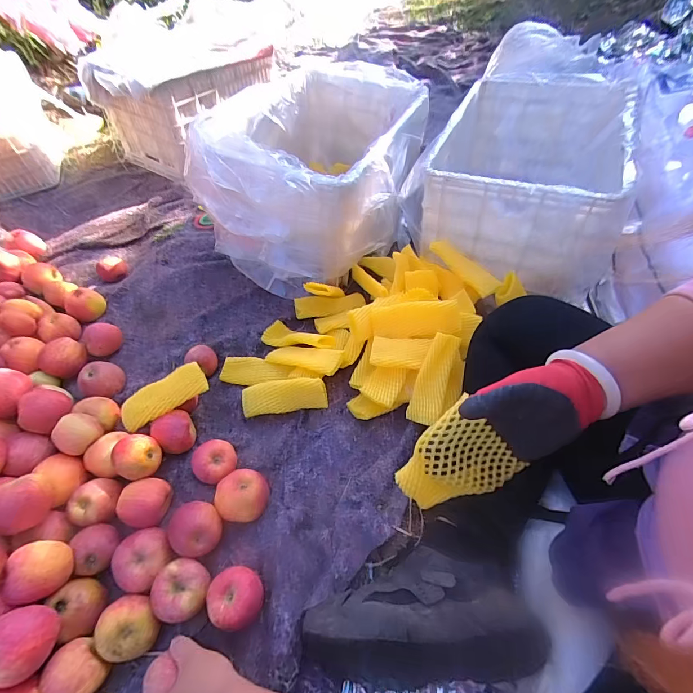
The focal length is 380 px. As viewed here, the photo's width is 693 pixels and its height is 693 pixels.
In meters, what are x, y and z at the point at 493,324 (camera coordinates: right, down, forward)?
(0.233, -0.035, 0.599)

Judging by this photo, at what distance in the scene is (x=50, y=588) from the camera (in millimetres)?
487

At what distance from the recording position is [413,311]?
2.166ft

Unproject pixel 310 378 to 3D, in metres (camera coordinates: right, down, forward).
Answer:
(-0.062, 0.057, 0.660)

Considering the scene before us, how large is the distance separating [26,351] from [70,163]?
0.904 metres

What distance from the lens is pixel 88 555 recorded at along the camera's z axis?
20.68 inches

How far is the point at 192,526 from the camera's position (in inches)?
20.79

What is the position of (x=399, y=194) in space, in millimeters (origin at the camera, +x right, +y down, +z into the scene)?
(112, -320, 796)

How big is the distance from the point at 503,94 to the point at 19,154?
1.413 metres

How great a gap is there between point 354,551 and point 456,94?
7.440ft

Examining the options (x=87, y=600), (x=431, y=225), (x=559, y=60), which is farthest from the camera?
(x=559, y=60)

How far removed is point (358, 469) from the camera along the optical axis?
2.082 feet

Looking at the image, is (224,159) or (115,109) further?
(115,109)

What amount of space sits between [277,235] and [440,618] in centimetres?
62.4

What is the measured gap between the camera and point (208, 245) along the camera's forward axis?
3.245 feet

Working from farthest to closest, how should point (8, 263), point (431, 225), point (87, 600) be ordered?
1. point (8, 263)
2. point (431, 225)
3. point (87, 600)

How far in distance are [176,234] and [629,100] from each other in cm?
117.6

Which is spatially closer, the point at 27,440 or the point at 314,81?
the point at 27,440

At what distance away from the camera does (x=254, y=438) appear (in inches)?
26.51

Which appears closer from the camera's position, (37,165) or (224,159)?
(224,159)

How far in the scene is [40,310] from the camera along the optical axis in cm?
79.2

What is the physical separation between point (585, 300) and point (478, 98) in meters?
0.597

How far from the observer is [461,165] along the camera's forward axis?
110.5 cm
